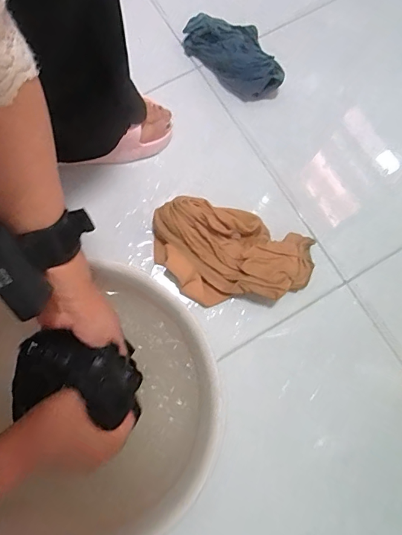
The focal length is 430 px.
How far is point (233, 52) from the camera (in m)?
0.64
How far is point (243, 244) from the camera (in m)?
0.54
